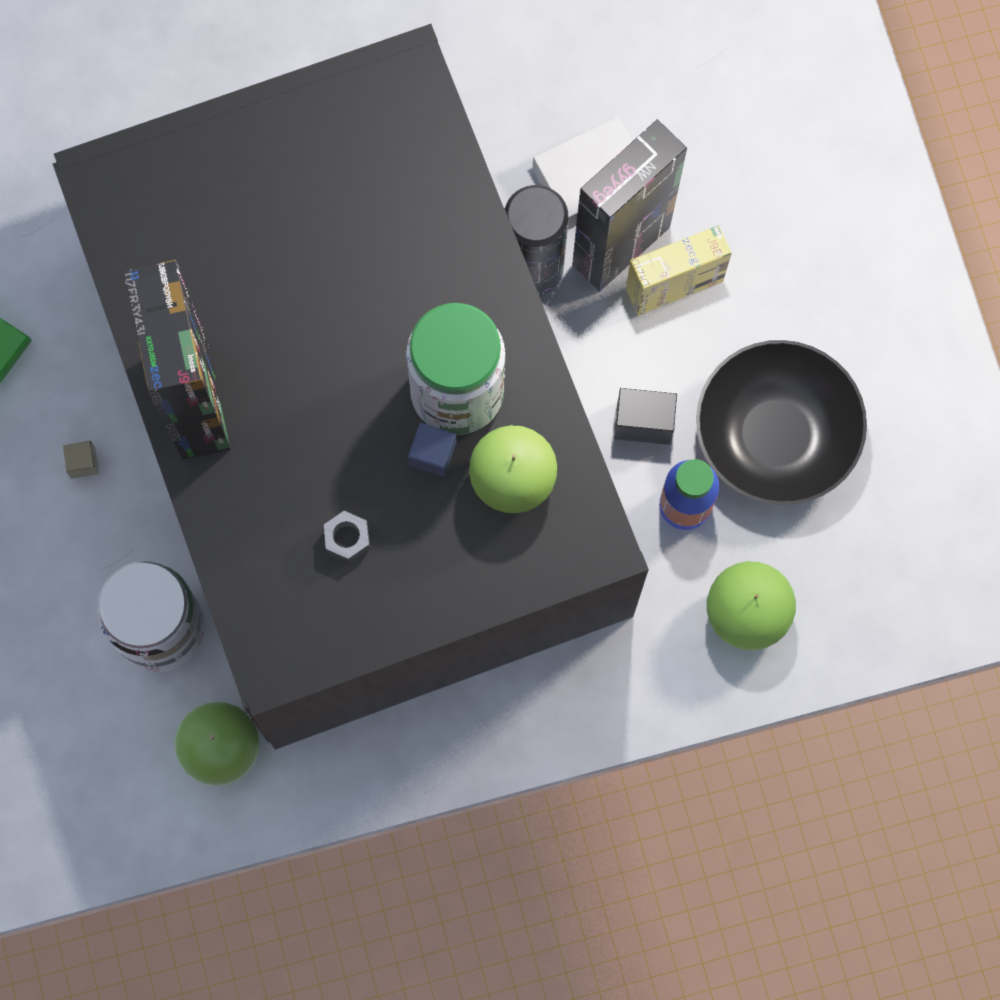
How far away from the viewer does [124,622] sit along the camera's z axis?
1.867m

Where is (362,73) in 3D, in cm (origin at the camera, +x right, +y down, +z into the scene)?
(-10.9, -34.0, 188.1)

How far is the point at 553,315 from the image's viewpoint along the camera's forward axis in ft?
6.684

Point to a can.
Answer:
(540, 232)

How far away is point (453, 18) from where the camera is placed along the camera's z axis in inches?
82.73

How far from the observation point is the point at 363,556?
178.9 centimetres

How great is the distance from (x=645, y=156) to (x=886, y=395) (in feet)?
1.046

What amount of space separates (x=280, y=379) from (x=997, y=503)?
62.4 cm

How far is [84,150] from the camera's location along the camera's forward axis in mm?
1864

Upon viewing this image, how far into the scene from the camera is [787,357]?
200.3 centimetres

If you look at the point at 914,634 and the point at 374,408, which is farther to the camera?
the point at 914,634

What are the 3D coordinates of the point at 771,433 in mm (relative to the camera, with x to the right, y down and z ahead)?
(231, -57, 2010)

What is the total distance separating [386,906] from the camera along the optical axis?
104.97 inches

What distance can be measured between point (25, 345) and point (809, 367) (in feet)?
2.194

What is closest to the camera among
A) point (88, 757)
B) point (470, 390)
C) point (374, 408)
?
point (470, 390)

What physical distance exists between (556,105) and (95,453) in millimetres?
506

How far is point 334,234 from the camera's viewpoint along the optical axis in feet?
6.068

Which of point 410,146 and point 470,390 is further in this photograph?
point 410,146
